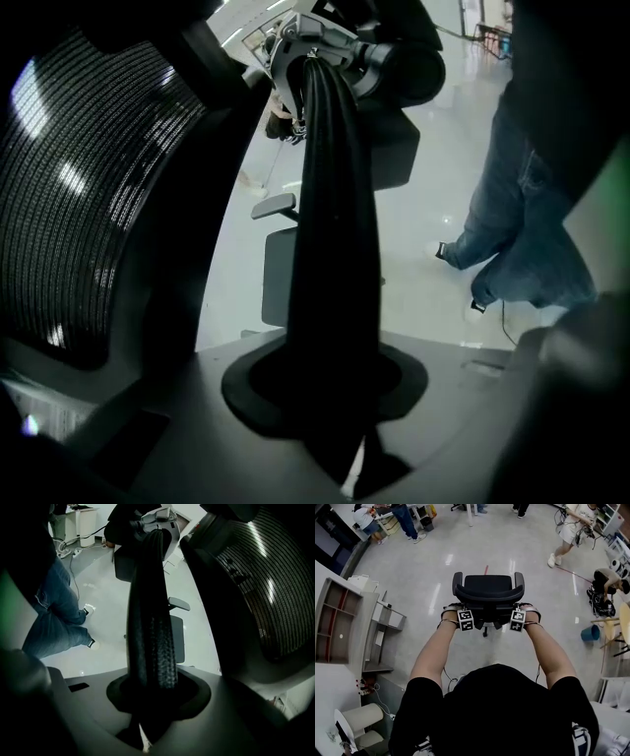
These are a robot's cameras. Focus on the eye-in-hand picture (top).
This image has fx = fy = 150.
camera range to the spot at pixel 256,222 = 162.7 centimetres
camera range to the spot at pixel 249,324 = 130.6 centimetres
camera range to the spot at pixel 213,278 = 176.5 centimetres
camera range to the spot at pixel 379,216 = 102.5 centimetres
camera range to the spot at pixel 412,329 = 77.4 centimetres
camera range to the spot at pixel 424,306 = 77.2 centimetres
